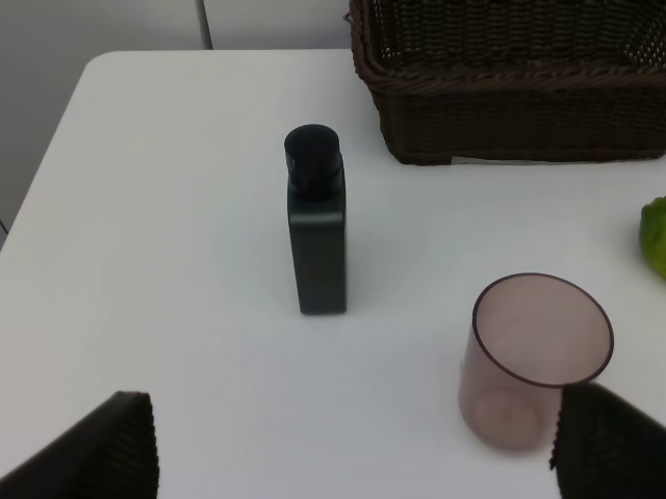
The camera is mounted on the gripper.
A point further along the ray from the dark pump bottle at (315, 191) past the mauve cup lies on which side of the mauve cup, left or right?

right

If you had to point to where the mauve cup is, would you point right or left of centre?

right

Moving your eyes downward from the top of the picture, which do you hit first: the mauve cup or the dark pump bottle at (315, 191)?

the dark pump bottle

